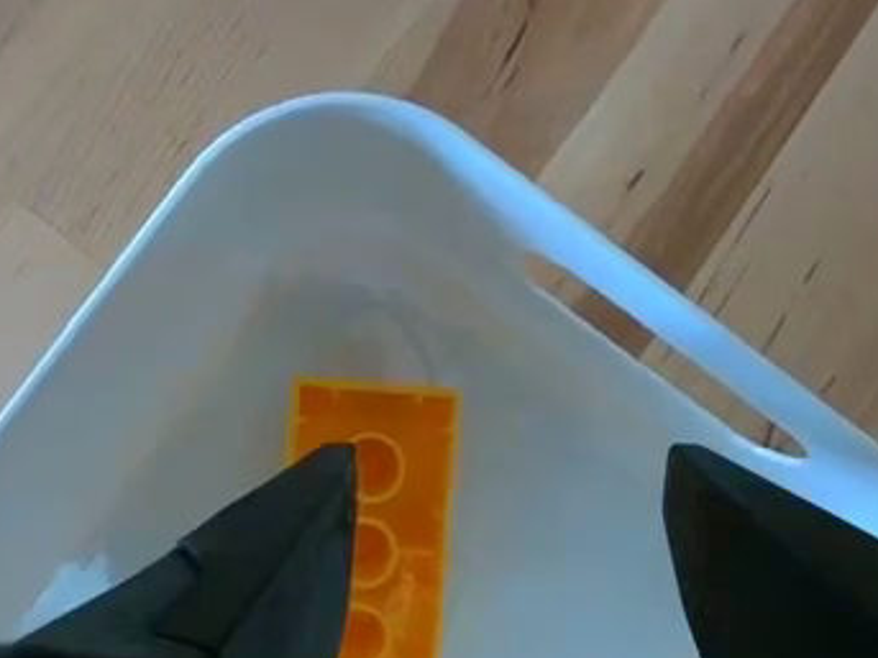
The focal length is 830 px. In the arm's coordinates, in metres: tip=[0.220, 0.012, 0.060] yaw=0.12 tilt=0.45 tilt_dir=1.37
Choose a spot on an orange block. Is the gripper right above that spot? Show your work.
Orange block: at (395, 423)
Spot straight below the gripper: (443, 454)
Offset right in the image ≈ -0.013 m
Offset up in the image ≈ 0.008 m
Image right, in the arm's axes = (cos(yaw), sin(yaw)) = (cos(0.12), sin(0.12)) = (0.993, 0.120)
Image up, in the arm's axes = (-sin(yaw), cos(yaw)) = (-0.120, 0.993)
Move = offset right × image right + offset up × image up = -0.013 × (0.993, 0.120) + 0.008 × (-0.120, 0.993) = (-0.014, 0.006) m
Target = tip + move = (0.220, 0.012) + (-0.014, 0.006) = (0.206, 0.018) m
Length of the move = √((-0.014)² + 0.006²) = 0.015 m
Lined up (within 0.02 m)? 0.015 < 0.02, so yes
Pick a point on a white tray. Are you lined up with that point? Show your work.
White tray: at (336, 241)
Spot straight below the gripper: (443, 454)
Offset right in the image ≈ -0.024 m
Offset up in the image ≈ 0.048 m
Image right, in the arm's axes = (cos(yaw), sin(yaw)) = (cos(0.12), sin(0.12)) = (0.993, 0.120)
Image up, in the arm's axes = (-sin(yaw), cos(yaw)) = (-0.120, 0.993)
Move = offset right × image right + offset up × image up = -0.024 × (0.993, 0.120) + 0.048 × (-0.120, 0.993) = (-0.030, 0.045) m
Target = tip + move = (0.220, 0.012) + (-0.030, 0.045) = (0.190, 0.057) m
Length of the move = √((-0.030)² + 0.045²) = 0.054 m
Lined up (within 0.02 m)? 0.054 ≥ 0.02, so no
